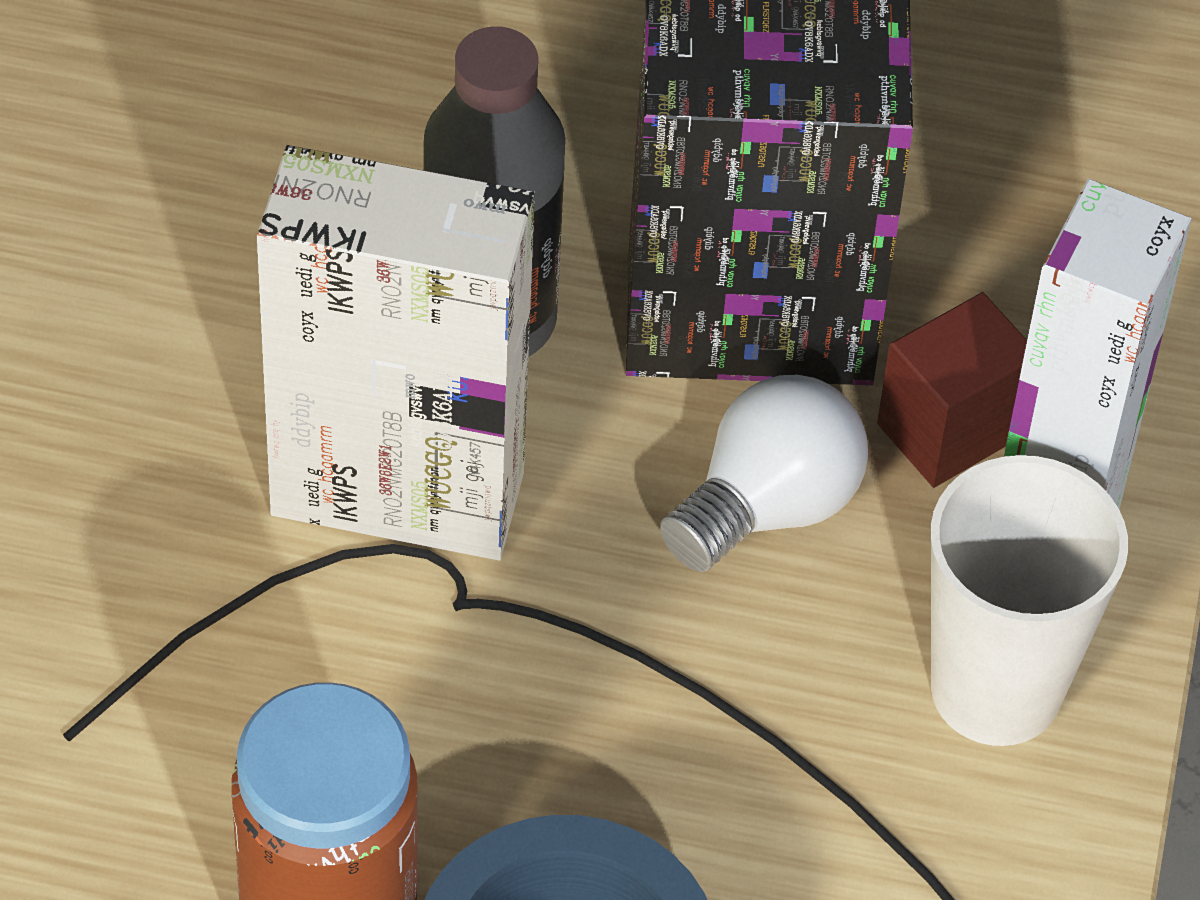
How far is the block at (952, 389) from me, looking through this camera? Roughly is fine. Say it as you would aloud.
One hundred fifty-eight centimetres.
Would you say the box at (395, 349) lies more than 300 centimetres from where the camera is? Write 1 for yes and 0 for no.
0
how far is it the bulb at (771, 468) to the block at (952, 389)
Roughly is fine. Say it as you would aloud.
Seven centimetres.
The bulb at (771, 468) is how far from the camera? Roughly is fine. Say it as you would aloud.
One hundred fifty-seven centimetres.
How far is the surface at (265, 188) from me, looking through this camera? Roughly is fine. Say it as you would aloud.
One hundred sixty-nine centimetres.
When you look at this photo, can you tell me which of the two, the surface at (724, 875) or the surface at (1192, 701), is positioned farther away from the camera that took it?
The surface at (1192, 701).
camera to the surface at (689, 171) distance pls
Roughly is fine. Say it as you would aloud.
One hundred fifty-four centimetres.
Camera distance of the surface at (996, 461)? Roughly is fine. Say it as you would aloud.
One hundred fifty-one centimetres.
